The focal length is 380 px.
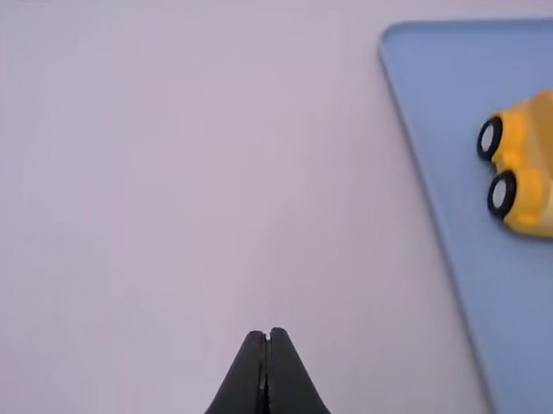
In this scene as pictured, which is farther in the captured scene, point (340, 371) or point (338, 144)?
point (338, 144)

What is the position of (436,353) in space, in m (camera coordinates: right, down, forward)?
(0.083, 0.076, 0.197)

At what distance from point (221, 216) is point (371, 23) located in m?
0.266

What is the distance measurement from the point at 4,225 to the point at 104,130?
3.88 inches

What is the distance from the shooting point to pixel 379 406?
182 millimetres

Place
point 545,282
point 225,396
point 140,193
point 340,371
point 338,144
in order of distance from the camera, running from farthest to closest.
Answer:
1. point 338,144
2. point 140,193
3. point 545,282
4. point 340,371
5. point 225,396

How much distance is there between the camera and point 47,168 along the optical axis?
0.884ft

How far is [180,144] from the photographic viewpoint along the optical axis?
28.3 centimetres

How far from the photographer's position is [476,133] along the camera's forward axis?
286 millimetres

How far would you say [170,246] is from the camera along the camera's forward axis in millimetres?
233

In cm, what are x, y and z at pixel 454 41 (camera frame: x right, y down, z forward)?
(16.4, -15.3, 35.5)

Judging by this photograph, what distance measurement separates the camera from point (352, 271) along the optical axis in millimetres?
224

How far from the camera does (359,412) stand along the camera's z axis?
0.593 feet

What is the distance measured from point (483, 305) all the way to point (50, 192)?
281 mm

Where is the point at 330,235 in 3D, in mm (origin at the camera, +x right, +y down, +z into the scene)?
(34, 18, 238)

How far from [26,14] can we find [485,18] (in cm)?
46.8

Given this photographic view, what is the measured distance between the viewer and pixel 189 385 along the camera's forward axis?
187 mm

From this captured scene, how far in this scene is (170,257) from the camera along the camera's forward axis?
229mm

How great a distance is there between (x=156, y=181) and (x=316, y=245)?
119 mm

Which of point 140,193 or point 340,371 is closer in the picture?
point 340,371

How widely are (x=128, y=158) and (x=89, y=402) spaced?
16.3 cm

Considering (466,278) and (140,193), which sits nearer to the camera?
(466,278)

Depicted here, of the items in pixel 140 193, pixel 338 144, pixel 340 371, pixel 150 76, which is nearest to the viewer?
pixel 340 371
